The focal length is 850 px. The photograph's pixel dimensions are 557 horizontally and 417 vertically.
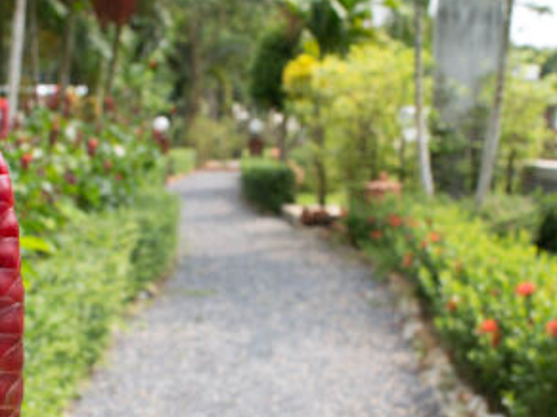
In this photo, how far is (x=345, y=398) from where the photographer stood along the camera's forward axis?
572cm

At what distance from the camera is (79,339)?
527 centimetres

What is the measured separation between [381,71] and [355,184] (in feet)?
5.48

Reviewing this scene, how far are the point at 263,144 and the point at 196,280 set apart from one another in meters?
22.8

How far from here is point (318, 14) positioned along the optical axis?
17456mm

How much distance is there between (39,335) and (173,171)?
20.9 metres

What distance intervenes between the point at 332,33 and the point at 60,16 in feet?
18.7

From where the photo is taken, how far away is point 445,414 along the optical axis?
5.38 m

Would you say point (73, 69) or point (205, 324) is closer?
point (205, 324)

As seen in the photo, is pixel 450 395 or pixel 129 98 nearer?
pixel 450 395

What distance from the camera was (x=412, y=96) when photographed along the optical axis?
42.3 feet

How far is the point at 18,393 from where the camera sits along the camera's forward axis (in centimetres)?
67

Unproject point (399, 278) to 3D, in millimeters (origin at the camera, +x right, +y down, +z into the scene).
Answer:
(1250, 734, 8943)

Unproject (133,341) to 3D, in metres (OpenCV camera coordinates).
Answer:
(-1.22, 1.11, 6.98)

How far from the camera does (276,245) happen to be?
40.3 ft

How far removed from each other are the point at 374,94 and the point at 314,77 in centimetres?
138

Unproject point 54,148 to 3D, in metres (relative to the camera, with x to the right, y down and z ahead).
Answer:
(-1.71, -0.46, 6.42)

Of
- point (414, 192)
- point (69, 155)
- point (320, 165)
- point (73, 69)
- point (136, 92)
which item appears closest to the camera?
point (69, 155)

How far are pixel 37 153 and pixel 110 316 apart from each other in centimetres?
142

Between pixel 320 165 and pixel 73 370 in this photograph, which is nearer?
pixel 73 370

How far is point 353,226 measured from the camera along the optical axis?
11742 millimetres

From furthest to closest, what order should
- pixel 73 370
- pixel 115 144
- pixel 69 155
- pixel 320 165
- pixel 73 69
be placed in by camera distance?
pixel 73 69 → pixel 320 165 → pixel 115 144 → pixel 69 155 → pixel 73 370

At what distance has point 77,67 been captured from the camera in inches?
797
